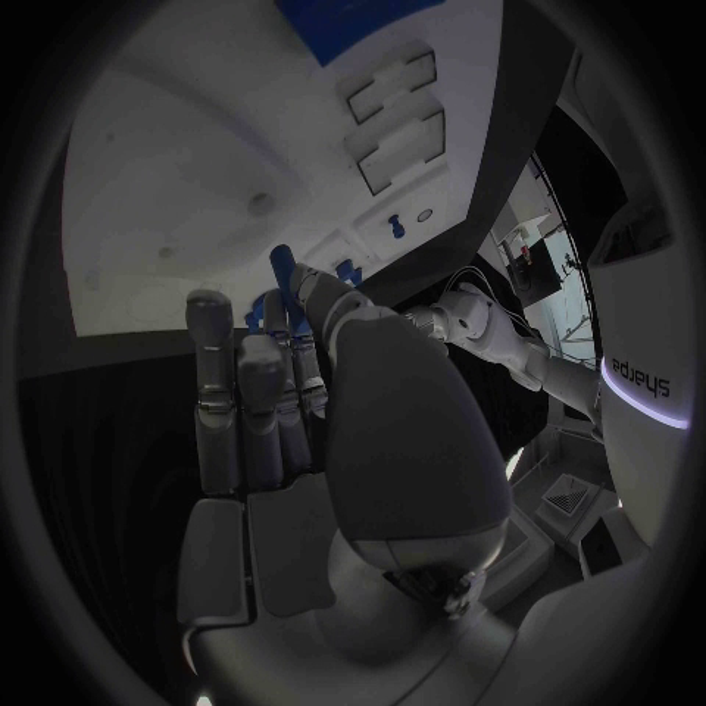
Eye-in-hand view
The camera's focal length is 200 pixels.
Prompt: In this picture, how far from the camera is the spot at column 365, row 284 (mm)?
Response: Looks like 381 mm.

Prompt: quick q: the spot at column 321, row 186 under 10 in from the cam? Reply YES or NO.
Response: YES

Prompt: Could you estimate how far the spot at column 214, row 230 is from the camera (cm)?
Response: 10.8 cm, roughly.

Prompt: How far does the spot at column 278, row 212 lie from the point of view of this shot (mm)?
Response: The camera is 126 mm from the spot at column 278, row 212.

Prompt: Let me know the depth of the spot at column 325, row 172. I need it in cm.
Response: The camera is 12.3 cm from the spot at column 325, row 172.

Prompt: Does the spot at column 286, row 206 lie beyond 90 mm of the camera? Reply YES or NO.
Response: YES

